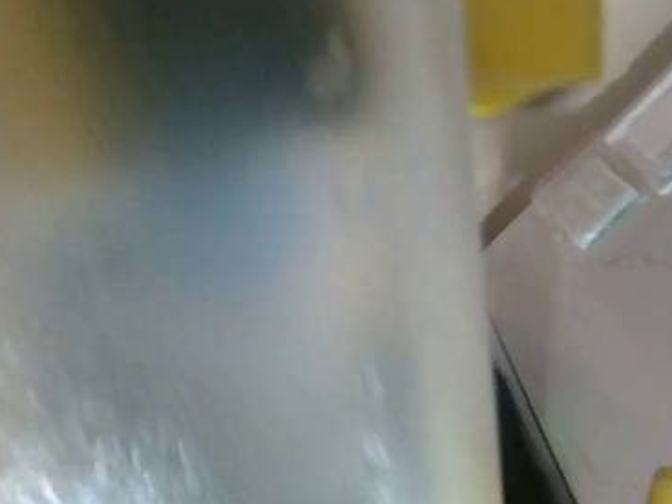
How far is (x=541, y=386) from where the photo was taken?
0.573 metres

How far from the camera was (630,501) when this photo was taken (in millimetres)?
455

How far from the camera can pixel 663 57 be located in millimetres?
690

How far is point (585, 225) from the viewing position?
62.0 cm

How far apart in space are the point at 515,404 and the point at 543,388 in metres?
0.026

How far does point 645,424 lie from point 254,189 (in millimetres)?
484

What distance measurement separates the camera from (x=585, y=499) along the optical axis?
483mm

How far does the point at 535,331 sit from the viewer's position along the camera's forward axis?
61.4 centimetres

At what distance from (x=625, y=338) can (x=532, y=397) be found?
0.089 meters

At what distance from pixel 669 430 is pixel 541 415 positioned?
111mm

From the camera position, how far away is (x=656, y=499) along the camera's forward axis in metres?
0.094

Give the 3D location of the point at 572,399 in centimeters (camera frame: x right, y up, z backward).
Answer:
(17.7, -11.0, -54.0)

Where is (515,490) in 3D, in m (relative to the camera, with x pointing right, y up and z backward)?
(0.130, -0.172, -0.519)

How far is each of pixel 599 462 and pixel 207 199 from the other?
19.50 inches

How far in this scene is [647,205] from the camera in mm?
585

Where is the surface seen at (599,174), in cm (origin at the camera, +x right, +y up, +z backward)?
(23.5, 6.9, -64.0)

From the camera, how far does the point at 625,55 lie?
71.7 cm
